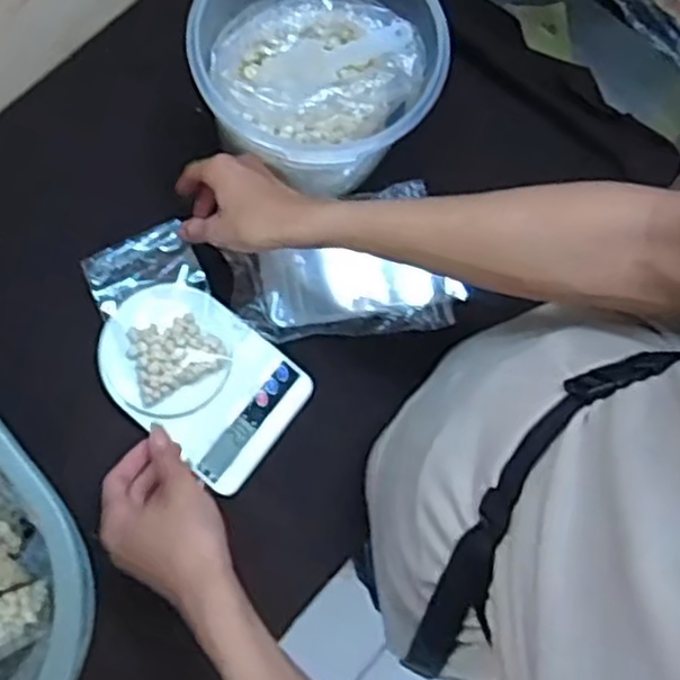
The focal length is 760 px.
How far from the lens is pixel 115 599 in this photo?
0.685 meters

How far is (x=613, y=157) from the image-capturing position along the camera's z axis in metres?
0.826

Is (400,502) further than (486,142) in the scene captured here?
No

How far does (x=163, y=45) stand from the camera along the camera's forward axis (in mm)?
759

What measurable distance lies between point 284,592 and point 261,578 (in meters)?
0.022

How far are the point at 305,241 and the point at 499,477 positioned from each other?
214 mm

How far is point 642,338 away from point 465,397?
120 millimetres

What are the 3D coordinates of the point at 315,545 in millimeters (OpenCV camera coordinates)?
(-27, 172, 715)

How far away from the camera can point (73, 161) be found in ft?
2.481

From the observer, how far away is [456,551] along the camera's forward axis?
1.721 ft

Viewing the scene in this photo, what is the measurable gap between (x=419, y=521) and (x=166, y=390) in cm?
24.7

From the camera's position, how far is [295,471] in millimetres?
717

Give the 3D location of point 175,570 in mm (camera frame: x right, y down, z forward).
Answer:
(-110, 144, 519)

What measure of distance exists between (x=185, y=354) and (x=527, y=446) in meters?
0.307

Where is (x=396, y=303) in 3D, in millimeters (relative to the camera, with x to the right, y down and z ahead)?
(51, -41, 755)

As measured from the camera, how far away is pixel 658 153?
0.818 metres

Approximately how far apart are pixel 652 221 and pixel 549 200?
6.1 cm

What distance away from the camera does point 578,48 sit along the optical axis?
118.8cm

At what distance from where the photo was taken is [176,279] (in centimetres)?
69.8
